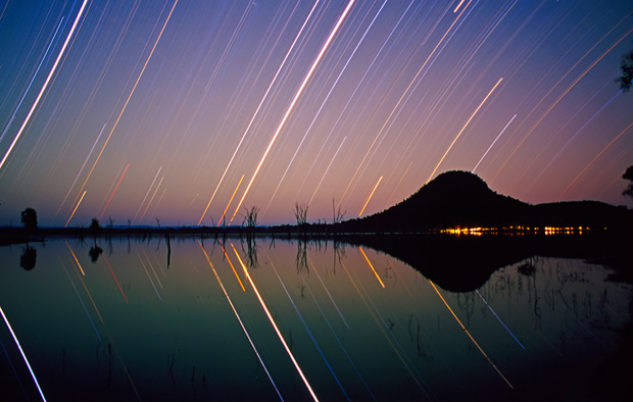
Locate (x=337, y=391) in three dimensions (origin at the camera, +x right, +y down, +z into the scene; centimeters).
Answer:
(35, 320, 669)

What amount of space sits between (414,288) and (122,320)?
35.9 feet

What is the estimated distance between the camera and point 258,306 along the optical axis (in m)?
13.8

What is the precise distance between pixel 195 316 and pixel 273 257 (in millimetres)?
22196

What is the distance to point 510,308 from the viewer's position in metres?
12.3

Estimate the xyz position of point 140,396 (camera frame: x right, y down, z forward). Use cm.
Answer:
(-288, 320, 651)

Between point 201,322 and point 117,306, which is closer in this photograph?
point 201,322

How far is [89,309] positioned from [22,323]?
2.24m

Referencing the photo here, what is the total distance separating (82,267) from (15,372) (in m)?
22.2

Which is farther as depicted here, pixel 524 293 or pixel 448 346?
pixel 524 293

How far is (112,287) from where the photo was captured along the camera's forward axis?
60.6ft

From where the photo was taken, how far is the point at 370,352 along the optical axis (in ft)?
28.4

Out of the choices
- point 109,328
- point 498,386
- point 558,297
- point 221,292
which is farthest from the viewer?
point 221,292

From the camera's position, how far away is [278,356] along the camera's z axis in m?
8.48

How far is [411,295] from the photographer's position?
49.6 feet

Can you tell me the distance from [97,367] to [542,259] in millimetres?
27196

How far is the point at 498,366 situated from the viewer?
24.4 feet

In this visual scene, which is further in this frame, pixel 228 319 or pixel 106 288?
pixel 106 288

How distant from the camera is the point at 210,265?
2753 centimetres

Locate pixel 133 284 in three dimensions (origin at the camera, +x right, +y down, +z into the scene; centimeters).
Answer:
(-884, 402, 1922)

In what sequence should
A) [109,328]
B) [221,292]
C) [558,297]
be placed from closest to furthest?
1. [109,328]
2. [558,297]
3. [221,292]

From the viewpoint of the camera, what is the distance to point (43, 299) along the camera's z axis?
15.7m

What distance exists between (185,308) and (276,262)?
52.9 ft
